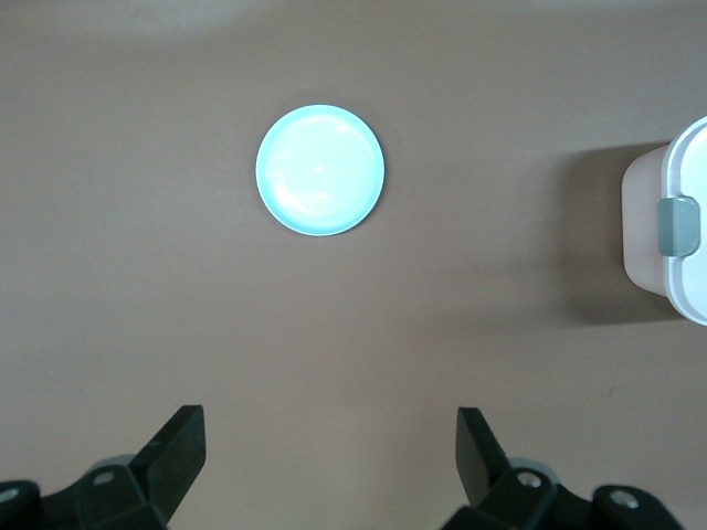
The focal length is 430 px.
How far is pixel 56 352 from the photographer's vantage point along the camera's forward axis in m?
0.681

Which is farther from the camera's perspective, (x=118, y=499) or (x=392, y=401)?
(x=392, y=401)

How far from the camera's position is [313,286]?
65.0 centimetres

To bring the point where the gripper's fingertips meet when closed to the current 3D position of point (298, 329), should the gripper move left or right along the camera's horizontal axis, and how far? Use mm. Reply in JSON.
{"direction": "left", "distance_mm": 79}

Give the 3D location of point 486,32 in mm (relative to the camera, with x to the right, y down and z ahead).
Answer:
(183, -336, 601)

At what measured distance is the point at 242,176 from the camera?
63.8 centimetres

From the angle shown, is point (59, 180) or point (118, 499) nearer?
point (118, 499)

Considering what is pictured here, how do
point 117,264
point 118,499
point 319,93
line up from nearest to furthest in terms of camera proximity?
point 118,499, point 319,93, point 117,264

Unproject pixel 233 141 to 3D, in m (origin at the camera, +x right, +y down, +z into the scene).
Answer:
(-0.183, -0.190, 0.633)

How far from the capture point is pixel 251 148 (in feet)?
2.077

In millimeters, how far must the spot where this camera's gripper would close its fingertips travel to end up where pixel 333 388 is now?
517

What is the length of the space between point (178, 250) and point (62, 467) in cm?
41.9

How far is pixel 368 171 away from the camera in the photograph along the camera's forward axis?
2.029 ft

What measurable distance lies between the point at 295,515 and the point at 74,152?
666 mm

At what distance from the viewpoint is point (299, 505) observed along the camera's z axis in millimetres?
689

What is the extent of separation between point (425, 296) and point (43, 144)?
62.6cm

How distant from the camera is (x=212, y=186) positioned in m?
0.641

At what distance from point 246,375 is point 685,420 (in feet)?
2.214

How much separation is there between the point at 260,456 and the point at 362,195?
1.452ft

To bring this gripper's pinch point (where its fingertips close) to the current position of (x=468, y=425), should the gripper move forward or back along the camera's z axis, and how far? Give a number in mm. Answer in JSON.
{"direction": "back", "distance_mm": 27}

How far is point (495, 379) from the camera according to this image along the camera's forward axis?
652 mm

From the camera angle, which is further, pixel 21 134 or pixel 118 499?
pixel 21 134

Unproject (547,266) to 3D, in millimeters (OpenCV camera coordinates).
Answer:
(281, -5, 631)

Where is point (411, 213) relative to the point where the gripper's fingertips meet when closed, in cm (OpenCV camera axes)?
(9.1, -14.5, 46.8)

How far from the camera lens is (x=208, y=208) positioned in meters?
0.645

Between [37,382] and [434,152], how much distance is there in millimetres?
727

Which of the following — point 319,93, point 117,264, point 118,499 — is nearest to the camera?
point 118,499
